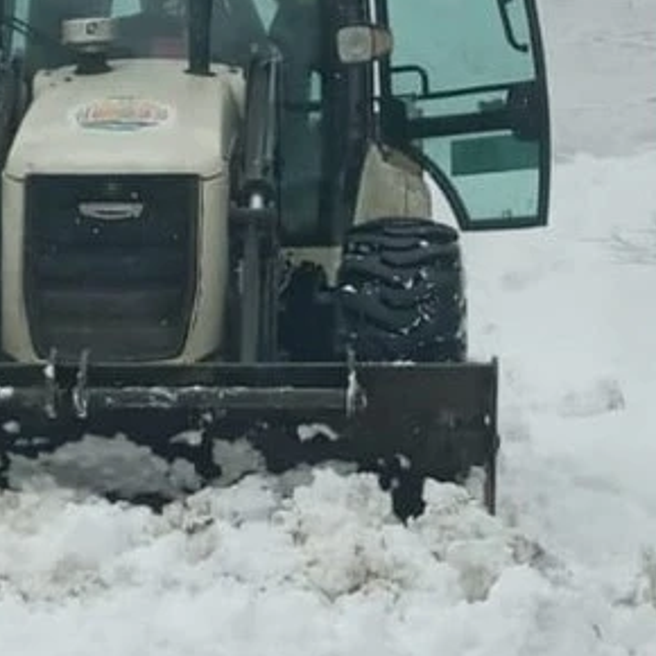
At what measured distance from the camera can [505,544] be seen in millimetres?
5256

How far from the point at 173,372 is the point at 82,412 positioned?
30cm

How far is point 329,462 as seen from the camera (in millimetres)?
5657

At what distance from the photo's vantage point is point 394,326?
620cm

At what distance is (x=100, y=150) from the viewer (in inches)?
242

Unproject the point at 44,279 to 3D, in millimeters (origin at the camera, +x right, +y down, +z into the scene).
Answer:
(-908, -155, 6181)

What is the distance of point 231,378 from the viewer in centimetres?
561

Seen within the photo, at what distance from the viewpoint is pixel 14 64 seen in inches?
269

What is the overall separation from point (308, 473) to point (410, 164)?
231 centimetres

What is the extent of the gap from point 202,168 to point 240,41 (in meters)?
0.94

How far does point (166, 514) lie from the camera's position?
5.34 meters

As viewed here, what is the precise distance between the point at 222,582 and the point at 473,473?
1066 millimetres

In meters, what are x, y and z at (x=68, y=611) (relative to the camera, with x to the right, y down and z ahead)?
(-0.62, 0.68, 4.67)

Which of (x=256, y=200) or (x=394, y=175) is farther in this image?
(x=394, y=175)

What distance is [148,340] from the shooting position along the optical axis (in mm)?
6177

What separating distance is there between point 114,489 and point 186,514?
48 centimetres

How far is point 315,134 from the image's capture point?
710cm

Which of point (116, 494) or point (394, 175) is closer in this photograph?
point (116, 494)

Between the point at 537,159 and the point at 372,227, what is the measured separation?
1.12m

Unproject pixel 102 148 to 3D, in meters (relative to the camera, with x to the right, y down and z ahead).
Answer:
(-0.72, -0.57, 6.16)
